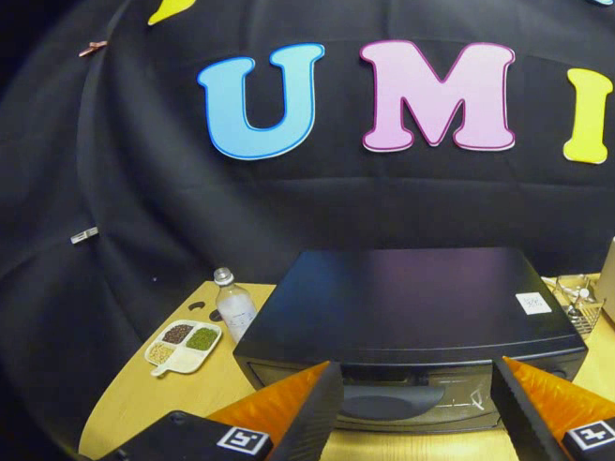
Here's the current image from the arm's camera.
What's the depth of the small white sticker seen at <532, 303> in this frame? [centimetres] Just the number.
21.5
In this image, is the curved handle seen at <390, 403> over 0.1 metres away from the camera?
Yes
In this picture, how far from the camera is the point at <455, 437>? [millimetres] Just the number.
243
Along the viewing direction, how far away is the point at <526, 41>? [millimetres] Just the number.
480
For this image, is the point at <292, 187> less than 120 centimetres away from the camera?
Yes
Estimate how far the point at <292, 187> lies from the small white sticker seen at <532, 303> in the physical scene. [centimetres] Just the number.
63.1
